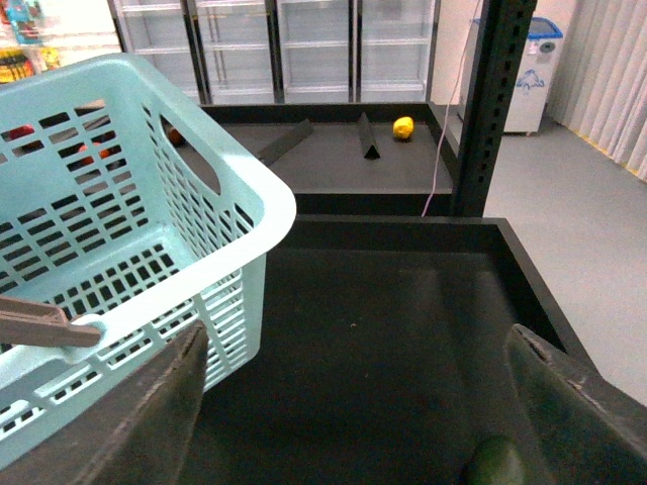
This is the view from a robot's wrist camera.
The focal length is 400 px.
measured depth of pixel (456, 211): 83.0 centimetres.
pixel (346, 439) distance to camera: 49.2 centimetres.
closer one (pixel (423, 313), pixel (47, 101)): Pixel (47, 101).
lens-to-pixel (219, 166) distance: 26.9 centimetres.
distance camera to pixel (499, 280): 72.5 centimetres.
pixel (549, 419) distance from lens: 8.3 centimetres.
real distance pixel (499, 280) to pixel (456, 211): 17.6 centimetres.
